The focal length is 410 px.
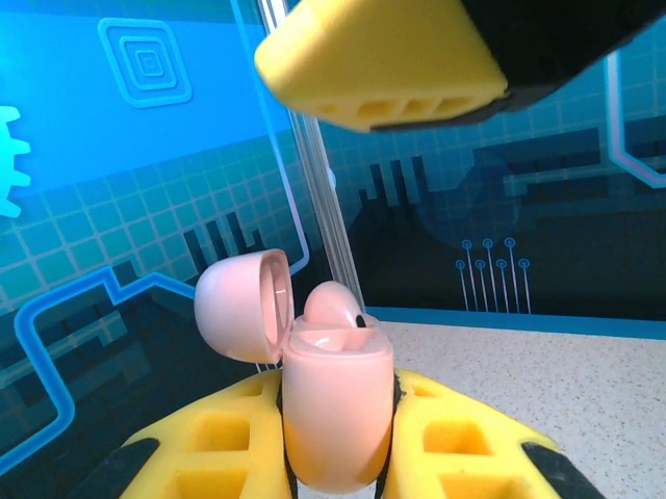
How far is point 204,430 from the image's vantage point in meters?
0.068

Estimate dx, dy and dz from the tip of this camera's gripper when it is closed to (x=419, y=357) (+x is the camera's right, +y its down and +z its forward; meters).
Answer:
(0.141, 0.143, 0.568)

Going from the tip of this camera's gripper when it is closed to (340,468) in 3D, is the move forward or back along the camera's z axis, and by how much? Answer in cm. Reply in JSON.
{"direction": "back", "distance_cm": 2.8}

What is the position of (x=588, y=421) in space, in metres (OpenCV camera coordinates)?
(0.292, 0.198, 0.458)

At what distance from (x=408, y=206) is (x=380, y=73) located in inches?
26.73

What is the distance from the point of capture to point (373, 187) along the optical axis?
0.787 m

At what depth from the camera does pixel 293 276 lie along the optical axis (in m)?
0.784

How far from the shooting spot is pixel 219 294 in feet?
0.239

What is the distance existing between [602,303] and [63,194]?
2.547 ft

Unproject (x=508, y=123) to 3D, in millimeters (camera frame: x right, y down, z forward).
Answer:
(268, -192, 615)

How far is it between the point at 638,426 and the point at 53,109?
0.750 metres

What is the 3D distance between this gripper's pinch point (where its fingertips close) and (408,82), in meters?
0.077

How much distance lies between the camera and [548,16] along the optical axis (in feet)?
0.336

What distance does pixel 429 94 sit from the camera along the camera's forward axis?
0.100 meters

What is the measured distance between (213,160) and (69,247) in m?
0.253

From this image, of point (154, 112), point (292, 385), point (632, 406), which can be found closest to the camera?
point (292, 385)

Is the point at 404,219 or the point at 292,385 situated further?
the point at 404,219

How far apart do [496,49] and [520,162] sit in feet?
1.927

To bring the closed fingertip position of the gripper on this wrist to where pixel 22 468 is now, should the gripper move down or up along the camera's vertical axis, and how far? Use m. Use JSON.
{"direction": "down", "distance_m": 0.199}

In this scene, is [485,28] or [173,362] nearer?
[485,28]

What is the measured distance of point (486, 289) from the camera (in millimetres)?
737

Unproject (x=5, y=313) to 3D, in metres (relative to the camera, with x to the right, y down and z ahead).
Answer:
(-0.346, 0.068, 0.424)

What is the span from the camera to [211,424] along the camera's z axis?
0.069m

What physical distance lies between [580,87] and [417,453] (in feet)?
2.088

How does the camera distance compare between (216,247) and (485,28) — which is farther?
(216,247)

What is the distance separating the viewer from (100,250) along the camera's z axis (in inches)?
19.85

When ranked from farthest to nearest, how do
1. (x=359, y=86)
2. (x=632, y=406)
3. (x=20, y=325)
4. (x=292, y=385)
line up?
(x=632, y=406), (x=20, y=325), (x=359, y=86), (x=292, y=385)
